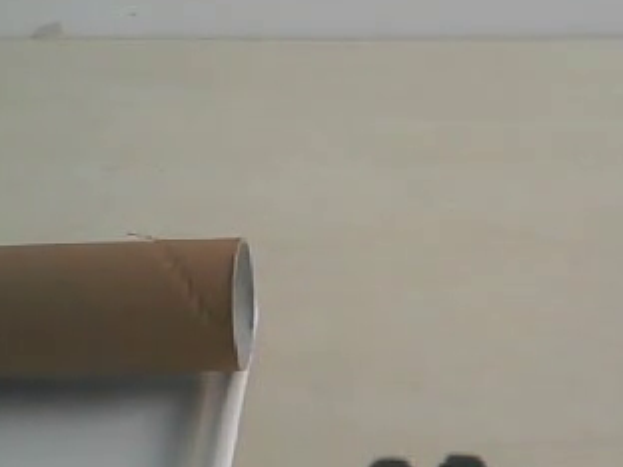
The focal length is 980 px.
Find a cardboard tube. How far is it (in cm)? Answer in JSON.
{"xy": [152, 306], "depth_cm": 34.6}
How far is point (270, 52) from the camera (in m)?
0.647
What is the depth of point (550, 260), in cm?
46.2
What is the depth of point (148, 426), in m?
0.371
